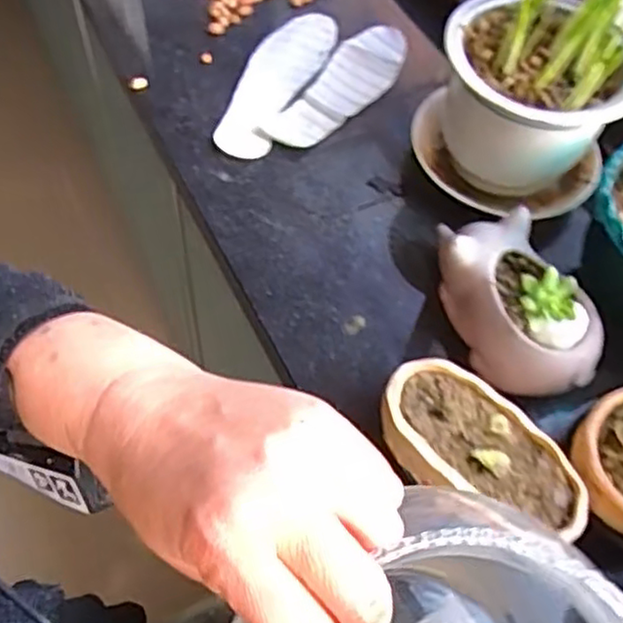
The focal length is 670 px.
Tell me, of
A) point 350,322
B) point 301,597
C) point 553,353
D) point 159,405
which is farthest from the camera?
point 350,322

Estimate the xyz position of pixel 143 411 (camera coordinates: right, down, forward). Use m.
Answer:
(-0.061, 0.036, 0.244)

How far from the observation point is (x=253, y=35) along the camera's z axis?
0.711 metres

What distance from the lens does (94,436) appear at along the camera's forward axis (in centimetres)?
24.8

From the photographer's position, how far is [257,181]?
61.1 cm

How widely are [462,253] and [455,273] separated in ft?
0.073

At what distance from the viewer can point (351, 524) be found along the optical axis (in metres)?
0.220

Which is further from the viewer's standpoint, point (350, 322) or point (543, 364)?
point (350, 322)

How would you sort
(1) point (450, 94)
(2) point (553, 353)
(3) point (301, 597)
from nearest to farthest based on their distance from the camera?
(3) point (301, 597)
(2) point (553, 353)
(1) point (450, 94)

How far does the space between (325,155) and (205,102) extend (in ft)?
0.443

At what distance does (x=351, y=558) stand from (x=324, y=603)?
1.5 cm

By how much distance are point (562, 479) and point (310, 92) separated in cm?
42.7

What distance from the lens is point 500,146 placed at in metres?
0.578

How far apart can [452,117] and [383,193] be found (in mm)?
95

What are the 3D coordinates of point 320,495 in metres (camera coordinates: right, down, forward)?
(0.003, 0.059, 0.219)

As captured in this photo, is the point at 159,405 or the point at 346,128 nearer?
the point at 159,405

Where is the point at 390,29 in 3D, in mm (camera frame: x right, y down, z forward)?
(85, -304, 720)

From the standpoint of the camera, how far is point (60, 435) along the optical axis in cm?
25.7

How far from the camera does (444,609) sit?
0.302 meters

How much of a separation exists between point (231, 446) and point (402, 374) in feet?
0.860

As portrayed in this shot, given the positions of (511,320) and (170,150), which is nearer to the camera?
(511,320)

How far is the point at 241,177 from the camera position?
0.613 metres

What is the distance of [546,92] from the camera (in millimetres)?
521
